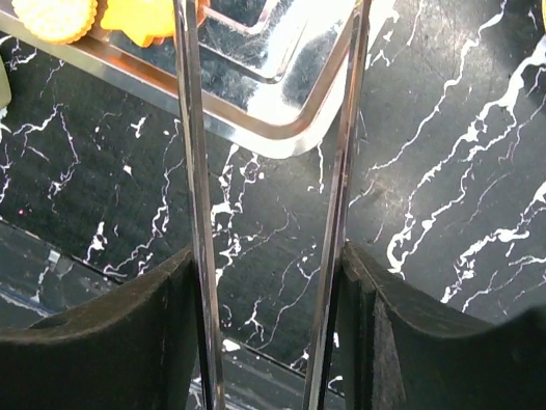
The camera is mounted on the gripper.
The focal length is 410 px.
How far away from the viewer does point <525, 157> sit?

Roughly 25.8 centimetres from the viewpoint.

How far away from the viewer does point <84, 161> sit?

Roughly 30.5 centimetres from the viewpoint.

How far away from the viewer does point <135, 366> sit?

Roughly 7.4 centimetres from the viewpoint.

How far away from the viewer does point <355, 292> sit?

Roughly 10.3 centimetres from the viewpoint.

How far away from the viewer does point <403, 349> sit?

Roughly 6.4 centimetres from the viewpoint.

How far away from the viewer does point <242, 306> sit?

Roughly 33.9 centimetres from the viewpoint.

